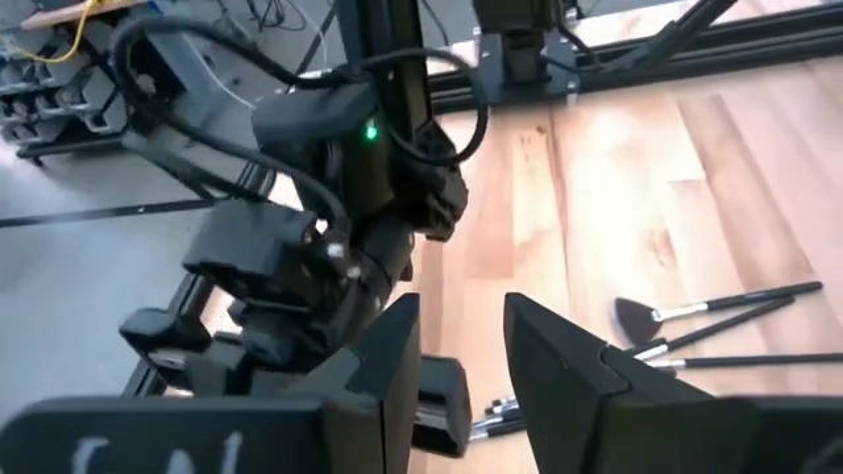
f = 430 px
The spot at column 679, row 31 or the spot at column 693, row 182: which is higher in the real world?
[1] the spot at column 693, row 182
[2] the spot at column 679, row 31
[2]

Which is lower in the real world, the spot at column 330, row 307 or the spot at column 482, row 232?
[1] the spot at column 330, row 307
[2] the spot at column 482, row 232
[2]

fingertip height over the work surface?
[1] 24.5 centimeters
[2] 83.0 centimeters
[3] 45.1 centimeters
[1]

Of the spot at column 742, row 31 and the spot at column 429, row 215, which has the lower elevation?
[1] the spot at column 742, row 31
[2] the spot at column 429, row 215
[1]

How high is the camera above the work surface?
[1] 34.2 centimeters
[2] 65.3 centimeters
[1]

